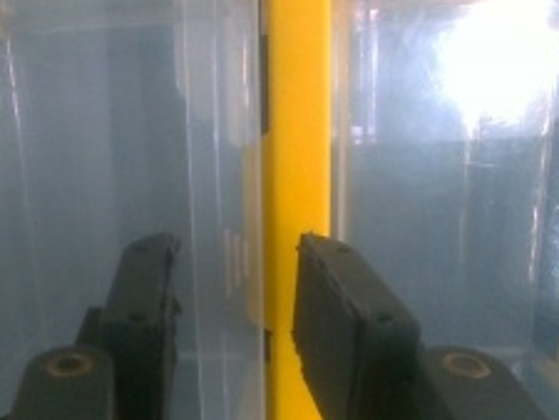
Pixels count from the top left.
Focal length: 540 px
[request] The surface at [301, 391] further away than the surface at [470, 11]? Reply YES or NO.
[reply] NO.
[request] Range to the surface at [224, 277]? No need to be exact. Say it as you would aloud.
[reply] Three inches.
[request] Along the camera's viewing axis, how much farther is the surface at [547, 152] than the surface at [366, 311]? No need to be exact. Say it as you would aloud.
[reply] Five inches.
